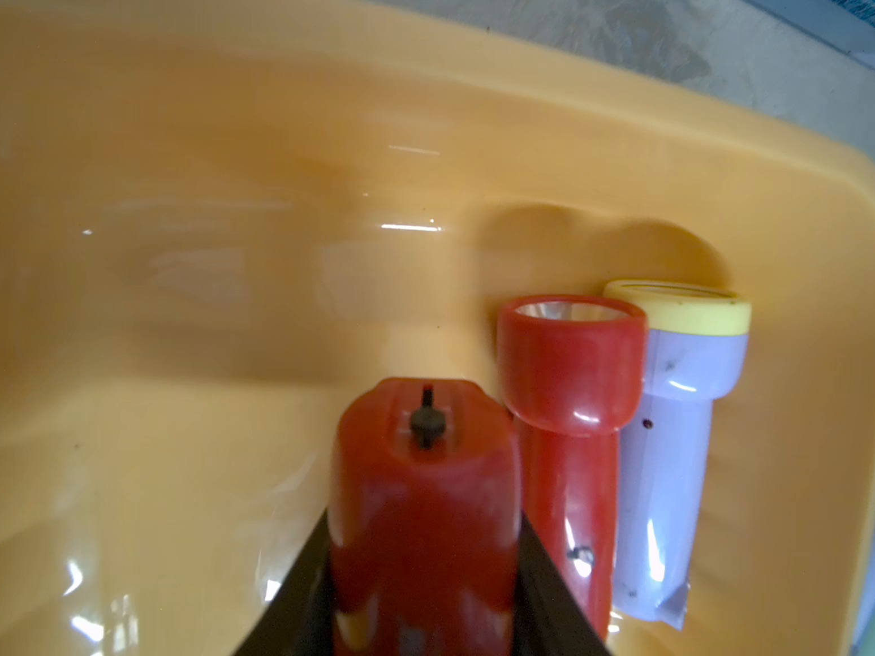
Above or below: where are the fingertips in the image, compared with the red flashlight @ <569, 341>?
Below
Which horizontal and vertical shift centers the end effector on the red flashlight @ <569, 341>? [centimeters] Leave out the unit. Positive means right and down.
3.7, -3.4
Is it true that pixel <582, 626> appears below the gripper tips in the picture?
Yes
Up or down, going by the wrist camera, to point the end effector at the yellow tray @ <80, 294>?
up
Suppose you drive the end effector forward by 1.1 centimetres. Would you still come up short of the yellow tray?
Yes
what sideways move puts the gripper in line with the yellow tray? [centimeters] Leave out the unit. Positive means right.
-8.6
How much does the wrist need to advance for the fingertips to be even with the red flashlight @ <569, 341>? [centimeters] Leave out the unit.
2.5
